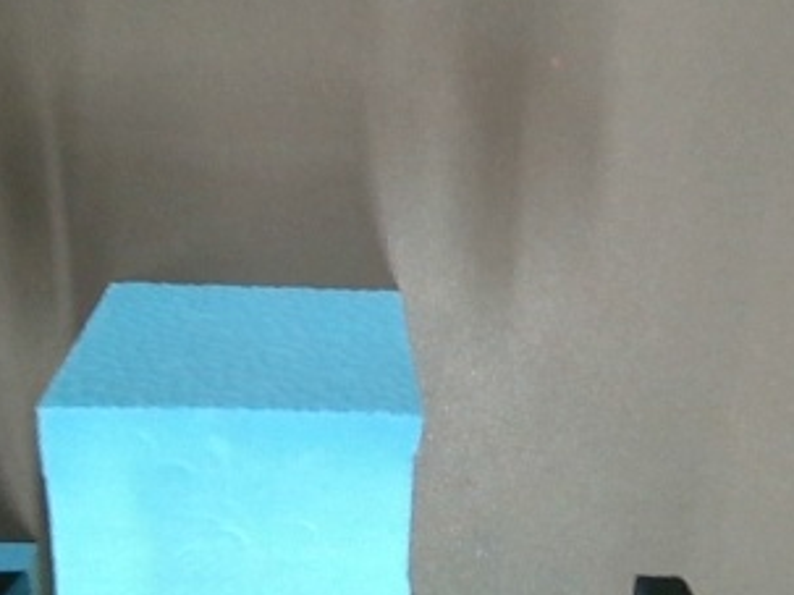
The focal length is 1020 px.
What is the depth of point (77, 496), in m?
0.150
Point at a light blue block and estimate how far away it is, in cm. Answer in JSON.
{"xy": [226, 428], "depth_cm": 15.0}
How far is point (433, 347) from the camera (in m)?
0.217
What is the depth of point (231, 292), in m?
0.205
